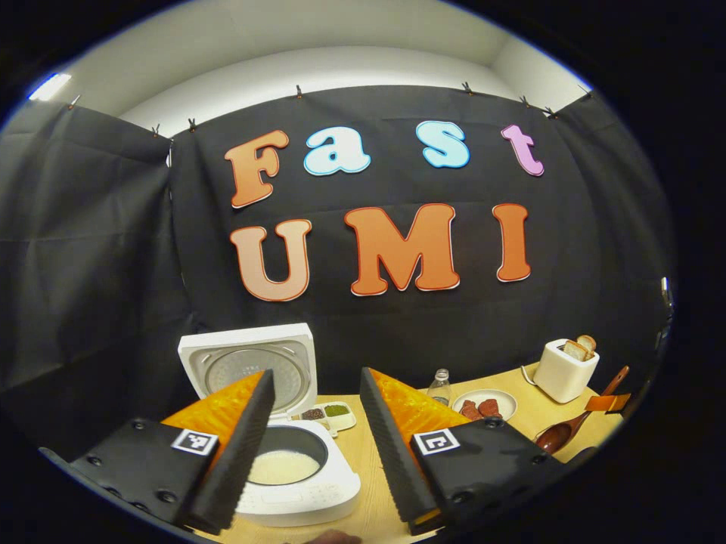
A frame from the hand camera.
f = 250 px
<question>whats closer to the camera point <255, 363> or point <305, 156></question>
<answer>Point <255, 363></answer>
<question>Which is further into the scene, point <324, 237> or the lid at <247, 363>?</question>
<answer>Point <324, 237></answer>
<question>depth of point <168, 360>
No need to be exact. Say it as you would aloud.</question>
<answer>Twenty-six inches</answer>
<question>Give me the range from the camera to point <379, 331>. No need to be exact. Say it as you would aloud.</question>
<answer>Thirty inches</answer>
<question>Estimate the distance from the camera to point <129, 350>. No need to be exact. Say it as you would aloud.</question>
<answer>Nineteen inches</answer>
<question>What is the depth value of point <188, 279>? No need to be exact. Say it as you would aloud.</question>
<answer>Thirty-three inches</answer>
